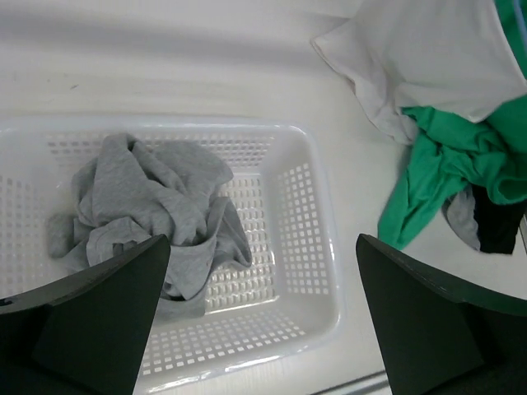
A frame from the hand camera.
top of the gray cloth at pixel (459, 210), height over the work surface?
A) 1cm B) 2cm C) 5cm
B
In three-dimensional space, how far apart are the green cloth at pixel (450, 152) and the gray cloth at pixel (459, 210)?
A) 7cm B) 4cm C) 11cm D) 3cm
C
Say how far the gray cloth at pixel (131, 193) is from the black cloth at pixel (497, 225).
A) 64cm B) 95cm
A
